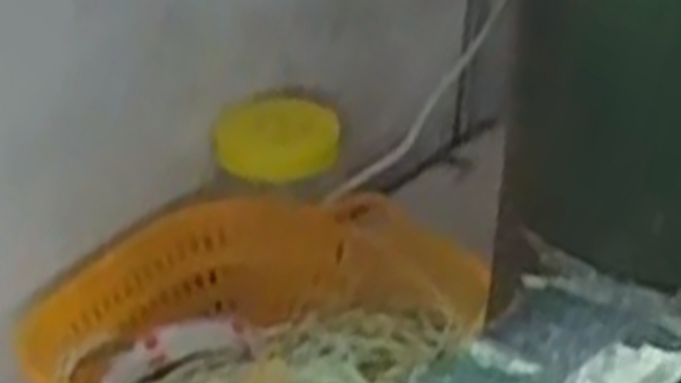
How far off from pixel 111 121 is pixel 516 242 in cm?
28.8

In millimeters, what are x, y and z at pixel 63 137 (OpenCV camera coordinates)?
(-140, -27, 778)

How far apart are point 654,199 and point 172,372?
0.24 meters

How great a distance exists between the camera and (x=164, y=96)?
0.83 m

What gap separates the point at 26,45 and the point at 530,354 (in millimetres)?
337

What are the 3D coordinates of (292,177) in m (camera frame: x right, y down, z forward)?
(-0.025, -0.007, 0.810)

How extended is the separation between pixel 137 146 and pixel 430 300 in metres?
0.18

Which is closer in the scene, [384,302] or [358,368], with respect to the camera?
[358,368]

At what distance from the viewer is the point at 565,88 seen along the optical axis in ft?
2.08

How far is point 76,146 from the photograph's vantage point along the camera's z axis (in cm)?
78.9

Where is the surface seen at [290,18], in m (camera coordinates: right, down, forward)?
(-0.029, -0.103, 0.912)

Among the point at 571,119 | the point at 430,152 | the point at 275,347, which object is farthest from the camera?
the point at 430,152

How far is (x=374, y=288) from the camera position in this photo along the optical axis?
788 mm

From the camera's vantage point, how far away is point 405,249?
0.78 meters

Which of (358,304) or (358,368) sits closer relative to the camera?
(358,368)

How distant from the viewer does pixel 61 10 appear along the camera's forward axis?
0.75m

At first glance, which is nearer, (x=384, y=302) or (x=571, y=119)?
(x=571, y=119)

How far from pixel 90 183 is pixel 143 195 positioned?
38mm

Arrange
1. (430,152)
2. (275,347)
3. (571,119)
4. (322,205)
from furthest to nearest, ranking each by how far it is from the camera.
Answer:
(430,152)
(322,205)
(275,347)
(571,119)

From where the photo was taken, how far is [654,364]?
507mm

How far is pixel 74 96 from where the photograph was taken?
2.555 ft

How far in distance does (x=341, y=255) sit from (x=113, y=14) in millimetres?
170

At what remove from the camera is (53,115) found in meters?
0.77
